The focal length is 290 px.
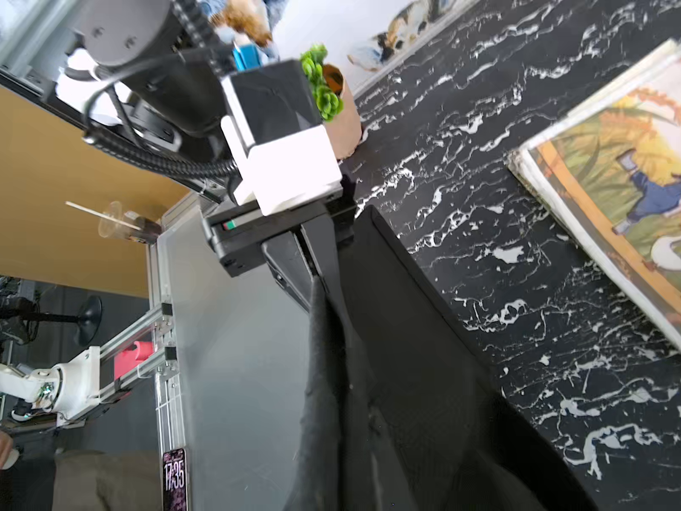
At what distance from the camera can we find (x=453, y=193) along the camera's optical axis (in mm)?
501

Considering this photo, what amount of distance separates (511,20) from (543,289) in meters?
0.487

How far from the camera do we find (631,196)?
0.365 m

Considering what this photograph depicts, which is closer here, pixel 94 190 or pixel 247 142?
pixel 247 142

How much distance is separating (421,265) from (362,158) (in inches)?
10.29

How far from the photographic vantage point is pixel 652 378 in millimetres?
323

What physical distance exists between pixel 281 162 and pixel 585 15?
66.9 centimetres

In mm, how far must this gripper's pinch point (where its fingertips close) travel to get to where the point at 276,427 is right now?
531

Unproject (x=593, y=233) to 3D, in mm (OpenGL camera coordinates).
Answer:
(348, 29, -374)

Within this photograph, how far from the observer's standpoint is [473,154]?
19.75 inches

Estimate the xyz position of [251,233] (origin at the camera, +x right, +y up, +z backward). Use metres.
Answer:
(-0.053, 0.012, -0.175)

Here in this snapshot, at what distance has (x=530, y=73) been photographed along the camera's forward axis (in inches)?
19.37

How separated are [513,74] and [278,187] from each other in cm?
58.8

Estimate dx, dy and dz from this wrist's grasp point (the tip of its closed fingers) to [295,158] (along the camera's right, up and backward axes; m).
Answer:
(-0.023, 0.087, -0.018)

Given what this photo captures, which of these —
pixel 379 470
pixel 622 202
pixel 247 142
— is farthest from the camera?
pixel 622 202

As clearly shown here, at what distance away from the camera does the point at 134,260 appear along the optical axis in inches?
42.85

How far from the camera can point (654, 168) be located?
0.361m

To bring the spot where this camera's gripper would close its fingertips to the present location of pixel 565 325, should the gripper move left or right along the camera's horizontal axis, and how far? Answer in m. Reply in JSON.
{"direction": "right", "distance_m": 0.305}

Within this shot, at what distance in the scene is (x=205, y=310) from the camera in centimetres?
71.9

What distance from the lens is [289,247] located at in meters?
0.173

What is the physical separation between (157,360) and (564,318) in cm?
83.8

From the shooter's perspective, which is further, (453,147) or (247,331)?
(247,331)

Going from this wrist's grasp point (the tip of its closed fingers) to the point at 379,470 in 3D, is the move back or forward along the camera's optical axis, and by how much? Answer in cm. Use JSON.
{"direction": "back", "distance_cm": 2.6}

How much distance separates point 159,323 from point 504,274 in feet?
2.642

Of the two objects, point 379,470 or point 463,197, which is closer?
point 379,470

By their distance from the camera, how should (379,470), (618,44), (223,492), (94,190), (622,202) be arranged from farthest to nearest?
(94,190), (223,492), (618,44), (622,202), (379,470)

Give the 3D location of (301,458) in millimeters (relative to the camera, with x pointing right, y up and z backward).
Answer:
(-9, -46, -69)
